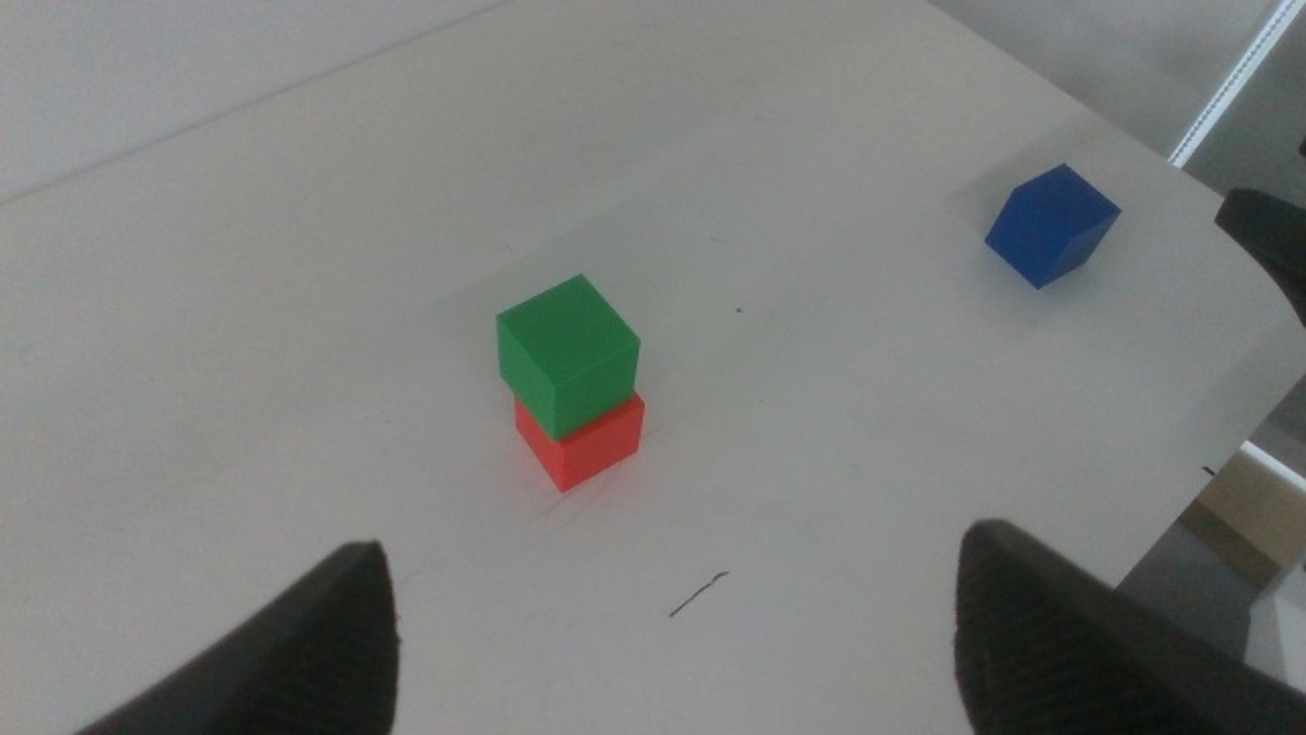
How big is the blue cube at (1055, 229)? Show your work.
Real span ~ 7.2 cm
Opposite edges: (1011, 192), (1089, 258)
Span in the image = sqrt((1089 - 1011)**2 + (258 - 192)**2) = 102 px
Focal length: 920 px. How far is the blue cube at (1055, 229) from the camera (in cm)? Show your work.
Depth = focal length * real span / span in the image = 920 * 7.2 / 102 = 64.9 cm
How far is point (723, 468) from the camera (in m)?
0.530
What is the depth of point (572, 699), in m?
0.446
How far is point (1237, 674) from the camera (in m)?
0.081
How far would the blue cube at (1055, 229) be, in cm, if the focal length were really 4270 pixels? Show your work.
Depth = focal length * real span / span in the image = 4270 * 7.2 / 102 = 301.4 cm
